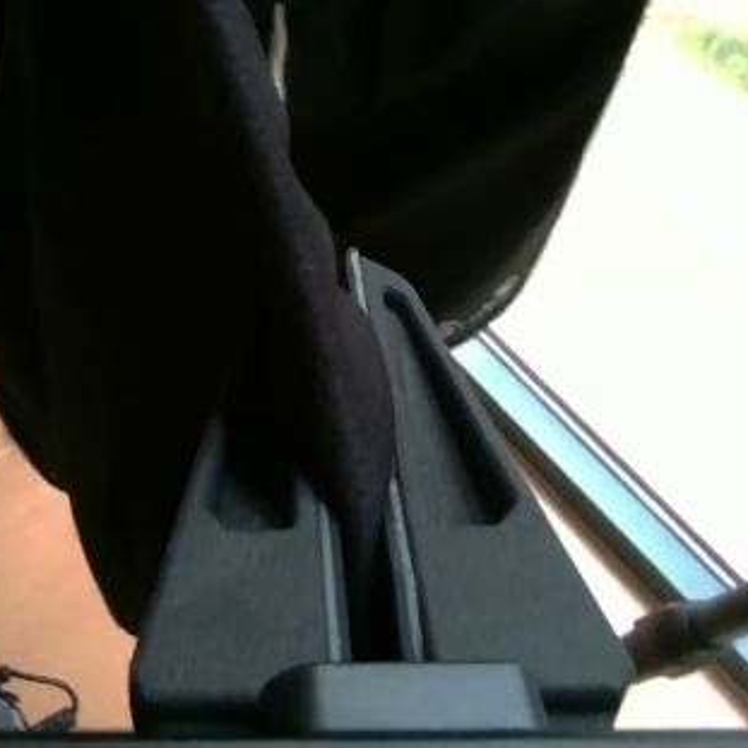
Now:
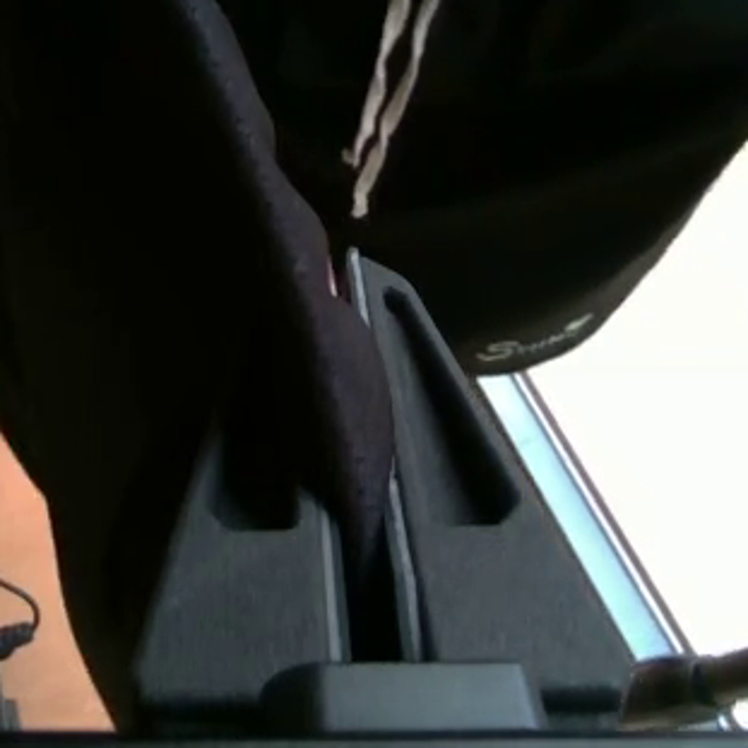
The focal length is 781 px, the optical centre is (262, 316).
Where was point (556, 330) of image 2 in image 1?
[487, 298]
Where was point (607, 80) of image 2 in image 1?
[465, 61]
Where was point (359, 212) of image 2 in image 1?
hidden
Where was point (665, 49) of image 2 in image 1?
[512, 19]
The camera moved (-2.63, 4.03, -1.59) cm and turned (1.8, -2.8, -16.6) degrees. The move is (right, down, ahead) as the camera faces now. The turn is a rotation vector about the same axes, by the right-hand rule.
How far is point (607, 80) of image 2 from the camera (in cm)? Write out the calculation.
Match in image 1: (465, 61)
Lens distortion: small
With the camera's turn undone = (465, 61) rotated by (-1.8, 2.8, 16.6) degrees = (566, 158)
Parallax in y = 158 - 80 = 78 px
Pixels from centre = 158 - 316 = -158 px
Depth = (focal length * move down - pixels from centre * move ahead) / parallax = (781 * 4.03 - (-158) * (-1.59)) / 78 = (3147.43 - 251.22) / 78 = 2896.21 / 78 = 37.1 cm
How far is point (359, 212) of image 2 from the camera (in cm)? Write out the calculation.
Match in image 1: hidden, so can't triangulate
Depth: about 49.7 cm
